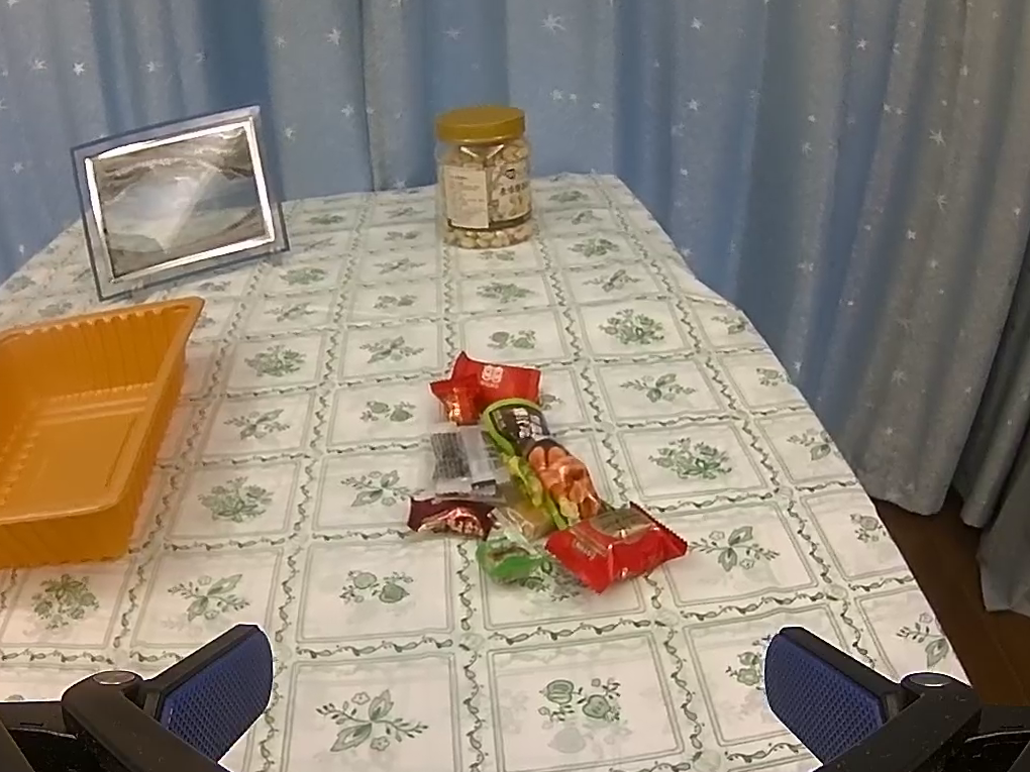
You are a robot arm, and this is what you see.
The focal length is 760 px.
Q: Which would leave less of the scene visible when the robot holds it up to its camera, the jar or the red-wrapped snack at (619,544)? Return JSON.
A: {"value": "the jar"}
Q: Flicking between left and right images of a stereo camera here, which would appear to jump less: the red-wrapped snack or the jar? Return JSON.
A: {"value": "the jar"}
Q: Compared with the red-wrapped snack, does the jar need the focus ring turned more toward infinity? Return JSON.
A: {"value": "yes"}
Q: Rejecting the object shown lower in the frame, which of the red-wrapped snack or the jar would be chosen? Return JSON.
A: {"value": "the jar"}
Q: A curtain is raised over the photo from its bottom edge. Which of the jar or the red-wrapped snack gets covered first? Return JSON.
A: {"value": "the red-wrapped snack"}
